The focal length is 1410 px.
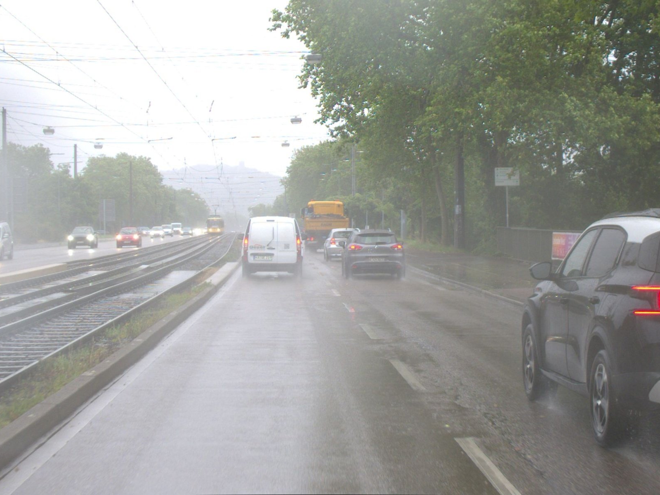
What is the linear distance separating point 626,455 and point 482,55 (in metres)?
44.5

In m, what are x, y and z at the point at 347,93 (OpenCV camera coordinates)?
(0.78, -6.70, 61.76)

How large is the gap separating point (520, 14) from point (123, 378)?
39.2 metres

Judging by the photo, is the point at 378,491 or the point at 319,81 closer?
the point at 378,491

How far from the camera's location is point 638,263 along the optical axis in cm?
852

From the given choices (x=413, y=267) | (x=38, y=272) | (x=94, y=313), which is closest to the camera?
(x=94, y=313)

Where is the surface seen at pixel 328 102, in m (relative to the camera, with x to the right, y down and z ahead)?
(-0.04, -6.52, 63.95)

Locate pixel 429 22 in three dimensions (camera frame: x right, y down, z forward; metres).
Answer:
(4.45, -10.03, 63.43)

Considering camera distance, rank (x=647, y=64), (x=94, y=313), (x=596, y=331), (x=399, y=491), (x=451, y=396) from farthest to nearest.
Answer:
(x=647, y=64)
(x=94, y=313)
(x=451, y=396)
(x=596, y=331)
(x=399, y=491)

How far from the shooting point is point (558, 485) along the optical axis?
8402 millimetres

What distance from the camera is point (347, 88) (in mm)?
61903

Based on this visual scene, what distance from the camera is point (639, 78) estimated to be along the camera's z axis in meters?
61.4

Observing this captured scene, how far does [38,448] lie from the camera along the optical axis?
931 cm

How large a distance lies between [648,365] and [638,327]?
0.85ft

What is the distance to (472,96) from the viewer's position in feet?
172

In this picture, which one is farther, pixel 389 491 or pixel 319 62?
pixel 319 62

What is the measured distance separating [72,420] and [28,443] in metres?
1.60

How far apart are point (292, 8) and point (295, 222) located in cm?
1686

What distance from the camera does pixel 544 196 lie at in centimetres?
5697

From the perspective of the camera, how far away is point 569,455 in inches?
364

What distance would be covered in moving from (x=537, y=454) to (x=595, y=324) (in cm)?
113

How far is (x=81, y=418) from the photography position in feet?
35.6

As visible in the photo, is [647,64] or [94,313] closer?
[94,313]
